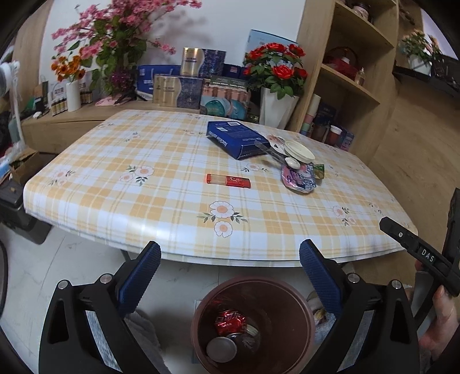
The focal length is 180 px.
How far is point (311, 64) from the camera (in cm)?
56.1
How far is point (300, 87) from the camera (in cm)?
62.7
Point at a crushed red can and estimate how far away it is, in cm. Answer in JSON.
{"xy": [230, 321], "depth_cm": 43.1}
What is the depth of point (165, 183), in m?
0.305
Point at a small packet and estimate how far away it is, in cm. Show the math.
Position in the image: (228, 181)
Opposite edges: (205, 178), (250, 184)
Size in pixels = √((250 - 205)² + (184 - 178)²) = 45 px
Actual size ≈ 9.1 cm
Distance from the camera = focal length × actual size / size in pixels = 180 × 9.1 / 45 = 36.4 cm
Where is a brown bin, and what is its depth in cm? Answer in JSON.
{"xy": [299, 314], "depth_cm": 31.5}
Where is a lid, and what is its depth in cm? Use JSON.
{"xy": [299, 150], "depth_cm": 41.9}
